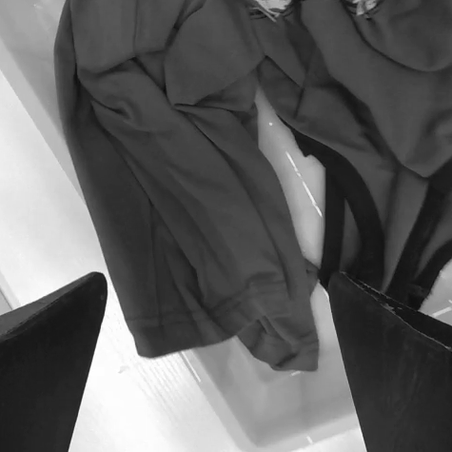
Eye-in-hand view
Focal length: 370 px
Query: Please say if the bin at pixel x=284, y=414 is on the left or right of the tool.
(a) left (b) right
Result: (b)
